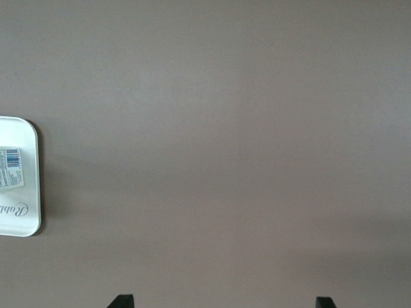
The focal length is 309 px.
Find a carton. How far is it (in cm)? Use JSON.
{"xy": [6, 167], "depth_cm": 53.6}
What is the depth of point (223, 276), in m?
0.58
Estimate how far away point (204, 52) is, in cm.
51.5
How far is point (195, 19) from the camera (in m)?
0.51
